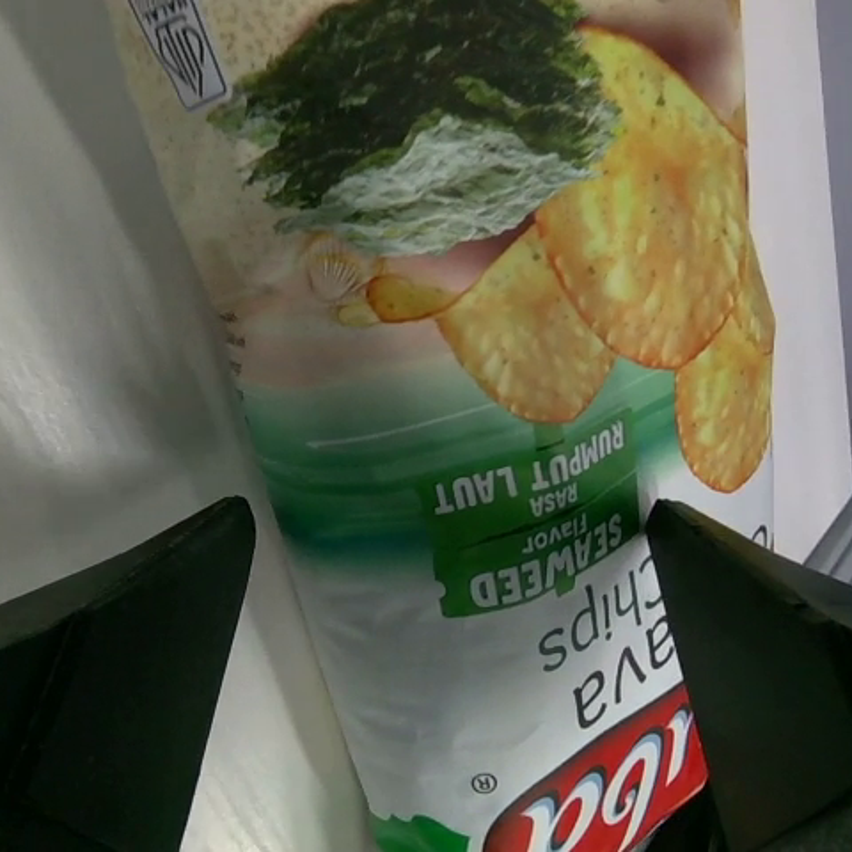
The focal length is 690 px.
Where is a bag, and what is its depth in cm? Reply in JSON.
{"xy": [464, 217], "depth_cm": 11.3}
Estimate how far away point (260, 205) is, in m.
0.11
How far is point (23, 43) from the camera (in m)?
0.13
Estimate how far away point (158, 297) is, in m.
0.15
